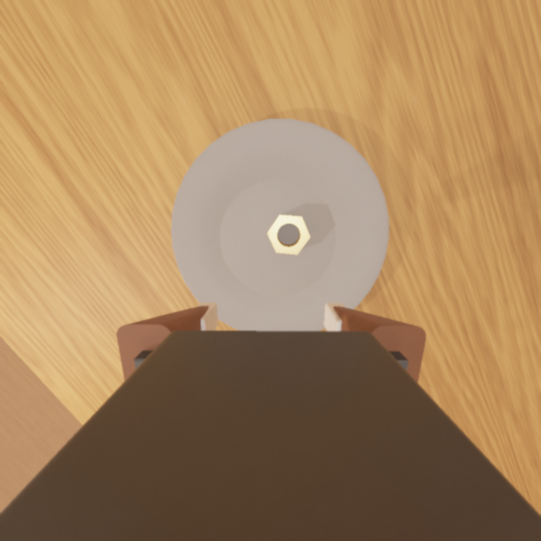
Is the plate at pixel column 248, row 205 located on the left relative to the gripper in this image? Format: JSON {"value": true}
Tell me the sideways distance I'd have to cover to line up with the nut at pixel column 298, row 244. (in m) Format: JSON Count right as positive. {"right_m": 0.028}
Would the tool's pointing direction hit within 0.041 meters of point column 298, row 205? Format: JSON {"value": false}
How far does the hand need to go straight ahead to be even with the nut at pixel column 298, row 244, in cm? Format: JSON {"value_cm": 9.5}
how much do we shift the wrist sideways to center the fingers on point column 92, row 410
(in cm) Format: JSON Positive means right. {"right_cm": -28.8}
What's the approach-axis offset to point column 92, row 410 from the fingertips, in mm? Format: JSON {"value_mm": 153}
